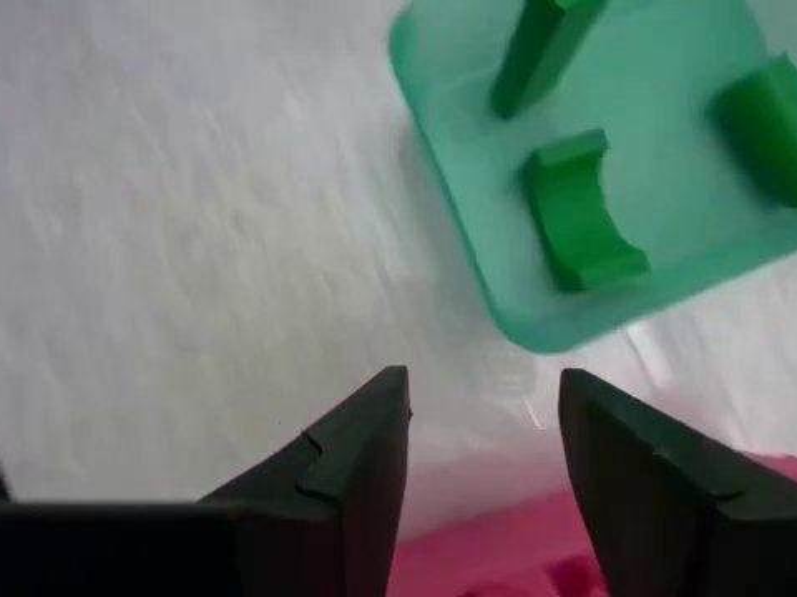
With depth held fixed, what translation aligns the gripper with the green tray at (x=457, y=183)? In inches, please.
left: 0.1 in, up: 0.8 in

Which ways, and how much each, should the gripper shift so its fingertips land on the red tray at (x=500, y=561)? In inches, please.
right: 0.5 in, down: 4.1 in, forward: 2.2 in

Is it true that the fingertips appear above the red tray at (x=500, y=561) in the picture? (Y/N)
Y

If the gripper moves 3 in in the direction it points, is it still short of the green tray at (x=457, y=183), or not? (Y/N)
Y

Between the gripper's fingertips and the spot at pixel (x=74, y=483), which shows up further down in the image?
the spot at pixel (x=74, y=483)

